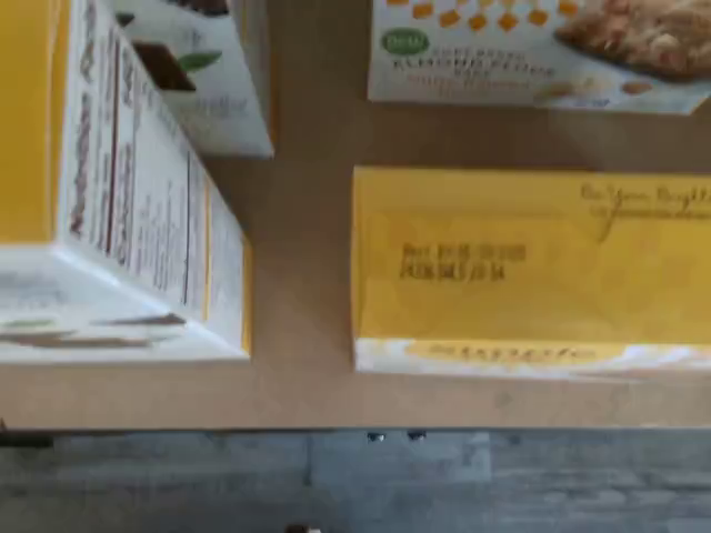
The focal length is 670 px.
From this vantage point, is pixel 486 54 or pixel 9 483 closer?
pixel 486 54

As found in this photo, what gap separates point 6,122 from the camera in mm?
104

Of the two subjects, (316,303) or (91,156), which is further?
(316,303)

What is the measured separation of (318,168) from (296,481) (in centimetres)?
78.4

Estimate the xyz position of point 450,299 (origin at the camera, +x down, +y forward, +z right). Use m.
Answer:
(0.005, 0.166, 0.021)

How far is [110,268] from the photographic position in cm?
12.7

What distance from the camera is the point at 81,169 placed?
0.114 meters

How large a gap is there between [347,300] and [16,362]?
0.146 m

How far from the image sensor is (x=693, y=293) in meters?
0.167

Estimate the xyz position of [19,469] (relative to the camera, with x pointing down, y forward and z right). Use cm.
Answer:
(28.6, 101.1, -51.9)

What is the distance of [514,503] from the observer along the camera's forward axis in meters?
1.005

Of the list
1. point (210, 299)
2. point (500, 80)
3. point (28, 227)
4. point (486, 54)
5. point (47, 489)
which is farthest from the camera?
point (47, 489)

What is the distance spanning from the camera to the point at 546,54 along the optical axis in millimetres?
284

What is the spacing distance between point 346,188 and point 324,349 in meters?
0.076

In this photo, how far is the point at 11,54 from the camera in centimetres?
10.6

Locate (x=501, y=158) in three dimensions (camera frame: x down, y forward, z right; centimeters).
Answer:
(-5.7, 32.0, 6.5)

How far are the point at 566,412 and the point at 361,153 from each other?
0.492ft

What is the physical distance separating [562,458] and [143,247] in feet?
3.215

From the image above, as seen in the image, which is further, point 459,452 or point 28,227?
point 459,452

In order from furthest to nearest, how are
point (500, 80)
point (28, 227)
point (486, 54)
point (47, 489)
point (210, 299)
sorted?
point (47, 489) > point (500, 80) > point (486, 54) > point (210, 299) > point (28, 227)

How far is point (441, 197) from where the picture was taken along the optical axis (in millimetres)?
172

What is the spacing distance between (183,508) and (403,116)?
0.847 meters

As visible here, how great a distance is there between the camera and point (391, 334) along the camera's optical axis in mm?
165
